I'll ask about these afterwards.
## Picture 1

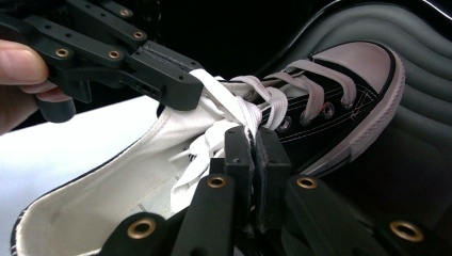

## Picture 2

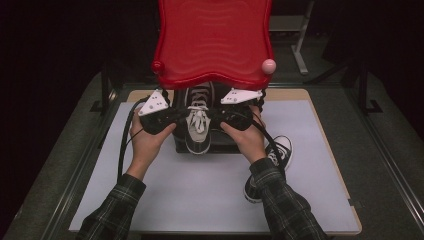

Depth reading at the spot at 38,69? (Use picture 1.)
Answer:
111 millimetres
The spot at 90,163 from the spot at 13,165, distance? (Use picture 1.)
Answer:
109 millimetres
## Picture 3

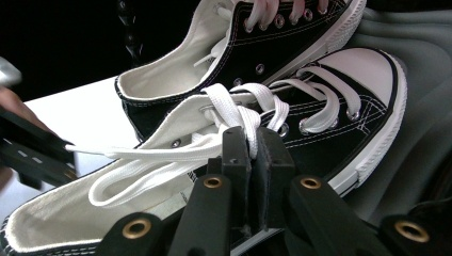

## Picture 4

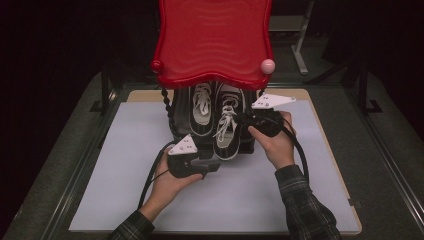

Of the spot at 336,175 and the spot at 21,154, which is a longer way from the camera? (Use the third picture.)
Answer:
the spot at 21,154
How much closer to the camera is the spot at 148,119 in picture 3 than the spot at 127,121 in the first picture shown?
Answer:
285 millimetres
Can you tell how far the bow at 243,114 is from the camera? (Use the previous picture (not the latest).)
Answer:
99 millimetres
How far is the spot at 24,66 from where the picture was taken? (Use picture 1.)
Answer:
108 millimetres
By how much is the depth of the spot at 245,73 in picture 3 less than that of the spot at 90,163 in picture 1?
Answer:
168 millimetres
